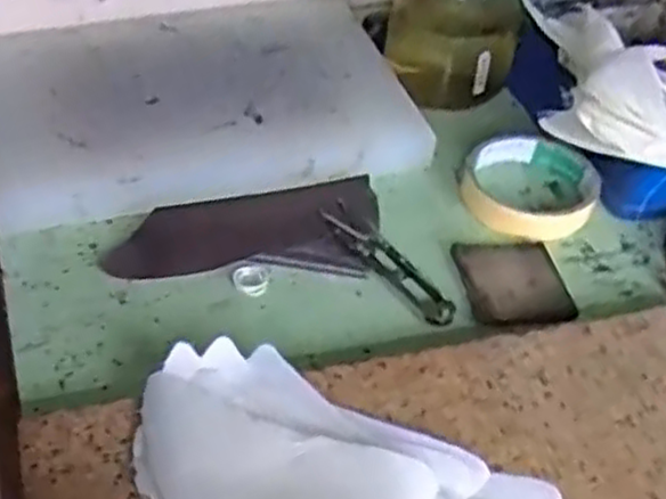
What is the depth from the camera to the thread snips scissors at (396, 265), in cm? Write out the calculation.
Edges: (324, 210), (449, 324)
Real size parallel to the image plane ≈ 10.4 cm
Size in pixels = √((449 - 324)² + (324 - 210)²) = 169 px
Focal length ≈ 850 px
Distance = focal length · real size / size in pixels = 850 · 10.4 / 169 = 52.3 cm
